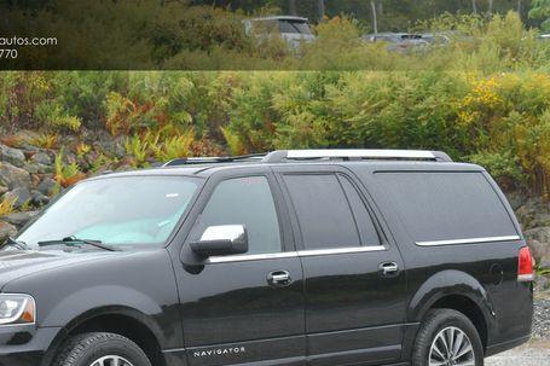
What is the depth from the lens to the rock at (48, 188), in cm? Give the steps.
Edges: (41, 180), (57, 193)
Physical size parallel to the image plane ≈ 29.8 cm
Size in pixels = sqrt((57 - 41)^2 + (193 - 180)^2) = 21 px
Focal length ≈ 1360 px
Distance = focal length * physical size / size in pixels = 1360 * 29.8 / 21 = 1929.9 cm
